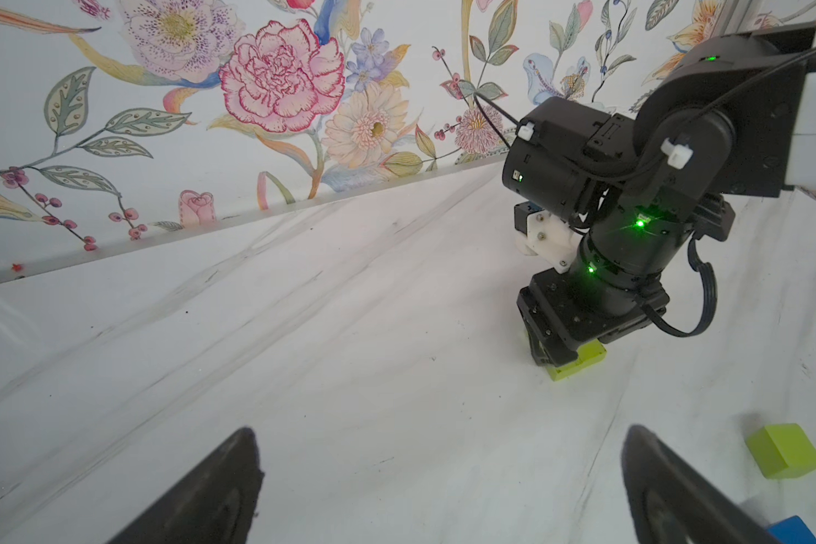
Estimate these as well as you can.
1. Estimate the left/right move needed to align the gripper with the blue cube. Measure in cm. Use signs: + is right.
24.6
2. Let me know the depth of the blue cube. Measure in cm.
26.0
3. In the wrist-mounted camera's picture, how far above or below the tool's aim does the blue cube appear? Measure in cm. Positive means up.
-20.0
